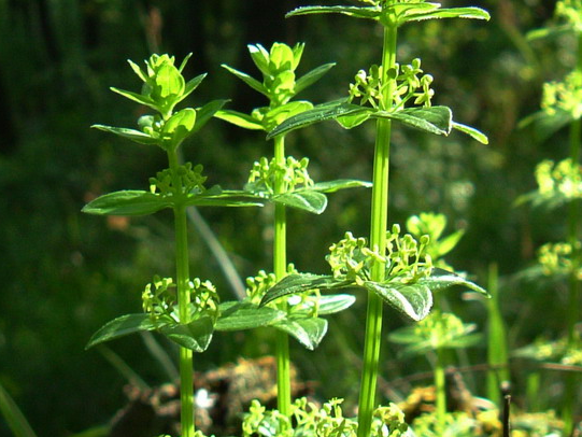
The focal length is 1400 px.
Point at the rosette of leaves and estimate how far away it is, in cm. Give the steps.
Position in the image: (397, 272)
Edges: (268, 290), (485, 292)
Apparent span = sqrt((485 - 268)^2 + (292 - 290)^2) = 217 px
Actual span ≈ 6.1 cm
Distance = focal length * actual span / apparent span = 1400 * 6.1 / 217 = 39.4 cm
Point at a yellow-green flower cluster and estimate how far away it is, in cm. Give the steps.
Position in the image: (389, 256)
Edges: (327, 259), (430, 256)
Apparent span = sqrt((430 - 327)^2 + (259 - 256)^2) = 103 px
Actual span ≈ 2.9 cm
Distance = focal length * actual span / apparent span = 1400 * 2.9 / 103 = 39.4 cm
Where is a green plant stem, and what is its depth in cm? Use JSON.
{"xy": [377, 271], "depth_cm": 39.4}
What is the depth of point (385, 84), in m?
0.392
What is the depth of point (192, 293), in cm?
40.5
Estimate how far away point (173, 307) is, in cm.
40.9
